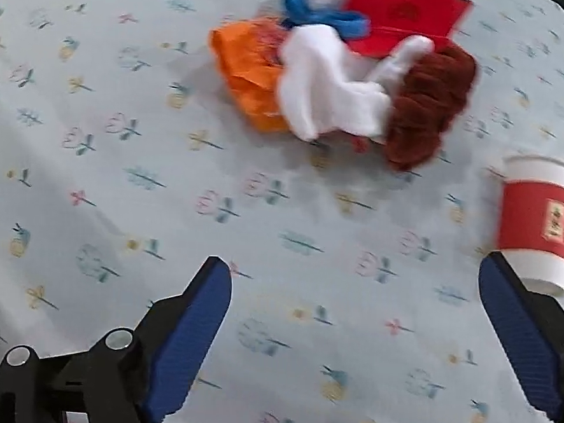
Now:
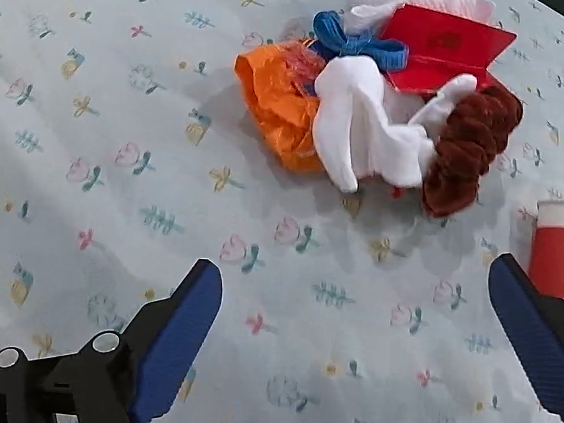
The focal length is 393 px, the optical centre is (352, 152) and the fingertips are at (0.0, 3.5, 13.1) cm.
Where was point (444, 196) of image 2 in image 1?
[400, 145]
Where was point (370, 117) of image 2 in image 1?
[328, 76]
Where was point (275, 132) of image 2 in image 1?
[245, 96]
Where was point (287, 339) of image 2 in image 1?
[257, 285]
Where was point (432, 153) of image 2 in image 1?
[389, 108]
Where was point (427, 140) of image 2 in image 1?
[383, 95]
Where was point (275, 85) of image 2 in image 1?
[246, 56]
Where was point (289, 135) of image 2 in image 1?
[256, 96]
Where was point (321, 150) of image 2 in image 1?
[283, 107]
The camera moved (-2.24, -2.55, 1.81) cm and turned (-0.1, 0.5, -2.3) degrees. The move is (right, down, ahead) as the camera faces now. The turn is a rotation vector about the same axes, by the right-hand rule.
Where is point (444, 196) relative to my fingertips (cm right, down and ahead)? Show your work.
Match in image 1: (400, 145)
Lens distortion: small
Without the rotation = (400, 145) rotated by (0.1, -0.5, 2.3) degrees = (397, 146)
Disparity in y = 146 - 196 = -50 px
Pixels from centre = 146 - 152 = -6 px
Depth = (focal length × move down - pixels from centre × move ahead) / disparity = (393 × (-2.55) - (-6) × 1.81) / (-50) = (-1002.15 - (-10.86)) / (-50) = -991.29 / (-50) = 19.8 cm
Right of the camera ≈ 4.8 cm
Down from the camera ≈ 2.3 cm
Offset = (right, down, depth) - fingertips = (4.8, 2.3, 19.8) - (0.0, 3.5, 13.1) = (4.8, -1.2, 6.7) cm
Between the fingers? no
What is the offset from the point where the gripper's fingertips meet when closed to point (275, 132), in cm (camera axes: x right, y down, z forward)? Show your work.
Match in image 1: (245, 96)
Lens distortion: small
Without the rotation = (245, 96) rotated by (0.1, -0.5, 2.3) degrees = (244, 91)
Disparity in y = 91 - 132 = -41 px
Pixels from centre = 91 - 152 = -61 px
Depth = (focal length × move down - pixels from centre × move ahead) / disparity = (393 × (-2.55) - (-61) × 1.81) / (-41) = (-1002.15 - (-110.41)) / (-41) = -891.74 / (-41) = 21.7 cm
Right of the camera = (x - centre x) × depth / focal length = (275 - 352) × 21.7 / 393 = -4.3 cm
Down from the camera = (y - centre y) × depth / focal length = (132 - 152) × 21.7 / 393 = -1.1 cm
Offset = (right, down, depth) - fingertips = (-4.3, -1.1, 21.7) - (0.0, 3.5, 13.1) = (-4.3, -4.6, 8.6) cm
Between the fingers? no
